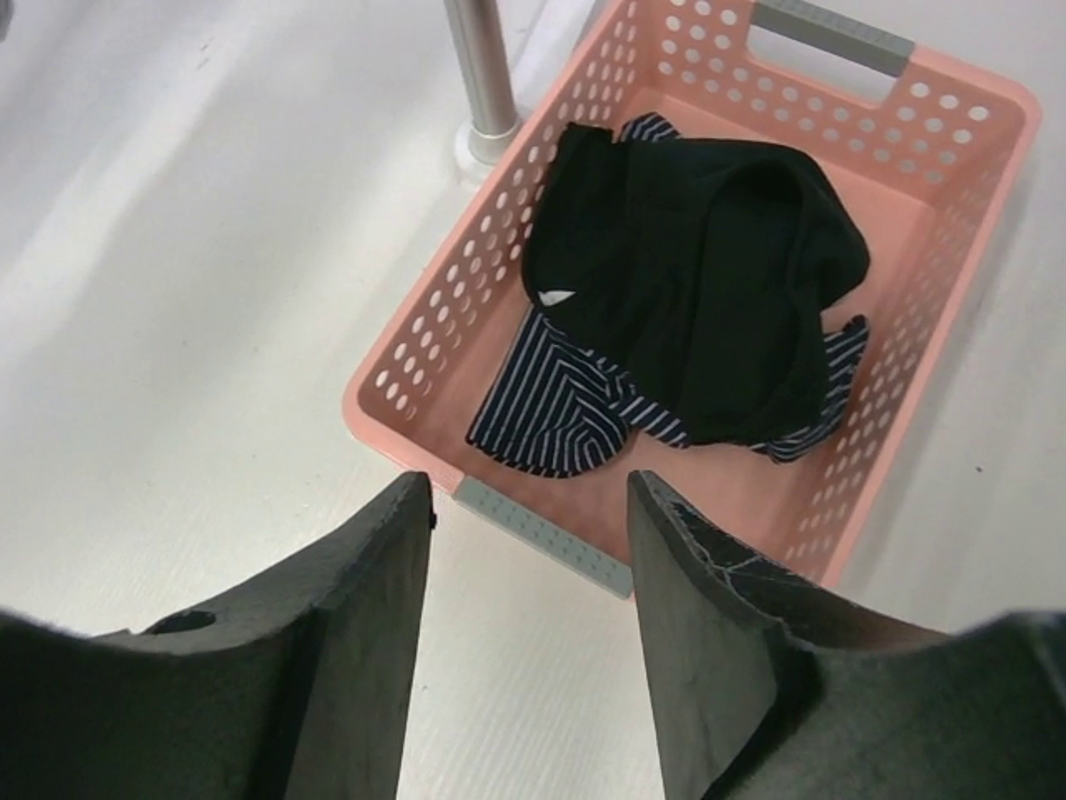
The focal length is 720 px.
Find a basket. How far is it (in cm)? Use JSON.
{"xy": [923, 150], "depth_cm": 37.8}
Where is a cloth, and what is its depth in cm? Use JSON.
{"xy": [697, 240], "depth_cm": 28.2}
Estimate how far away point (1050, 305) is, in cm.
38.6
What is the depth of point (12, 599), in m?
0.370
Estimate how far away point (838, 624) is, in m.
0.071
